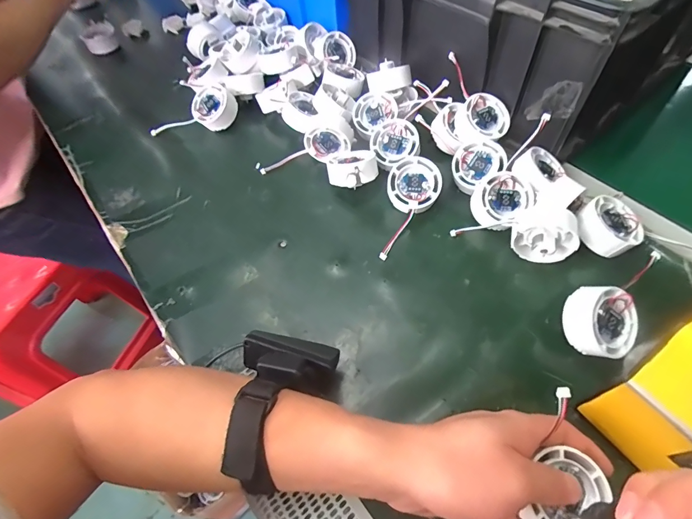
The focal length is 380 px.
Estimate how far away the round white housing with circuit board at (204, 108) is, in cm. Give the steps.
Opposite edges: (149, 130), (232, 123)
Physical span ≈ 11.1 cm
Span in the image = √((232 − 149)² + (130 − 123)²) = 83 px
Depth = focal length × physical span ÷ span in the image = 380 × 11.1 ÷ 83 = 50.8 cm
